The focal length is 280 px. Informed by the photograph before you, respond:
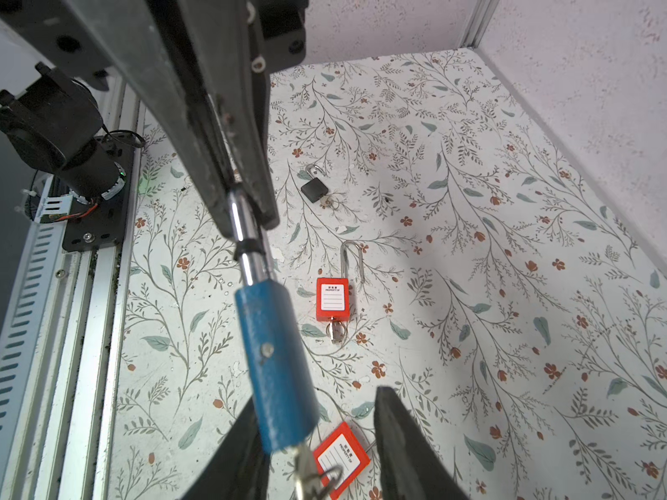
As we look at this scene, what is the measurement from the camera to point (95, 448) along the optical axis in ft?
0.901

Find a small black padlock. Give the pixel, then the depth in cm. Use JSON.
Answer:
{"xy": [314, 188], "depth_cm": 41.7}

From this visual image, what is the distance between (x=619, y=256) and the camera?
412mm

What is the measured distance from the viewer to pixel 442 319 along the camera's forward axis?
35.2 cm

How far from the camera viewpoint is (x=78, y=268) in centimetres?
34.8

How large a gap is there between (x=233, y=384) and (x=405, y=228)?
288 millimetres

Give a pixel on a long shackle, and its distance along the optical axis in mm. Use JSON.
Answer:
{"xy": [351, 259], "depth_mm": 381}

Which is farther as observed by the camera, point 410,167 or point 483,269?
point 410,167

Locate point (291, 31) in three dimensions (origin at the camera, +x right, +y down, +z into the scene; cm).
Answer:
(-1.9, -9.0, 12.0)

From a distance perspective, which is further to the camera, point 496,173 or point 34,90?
point 496,173

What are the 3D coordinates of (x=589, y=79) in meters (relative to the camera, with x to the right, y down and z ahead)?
(0.435, -0.272, 0.482)

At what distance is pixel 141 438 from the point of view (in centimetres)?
27.6

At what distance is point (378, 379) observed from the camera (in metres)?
0.316

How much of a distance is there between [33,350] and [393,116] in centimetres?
59.8

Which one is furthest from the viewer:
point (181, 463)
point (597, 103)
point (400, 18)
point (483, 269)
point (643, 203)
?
point (400, 18)

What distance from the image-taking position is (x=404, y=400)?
1.013 feet

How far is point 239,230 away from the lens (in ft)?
0.268

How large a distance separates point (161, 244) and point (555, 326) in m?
0.515

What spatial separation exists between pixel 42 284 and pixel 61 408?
147mm

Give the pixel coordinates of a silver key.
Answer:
(303, 463)
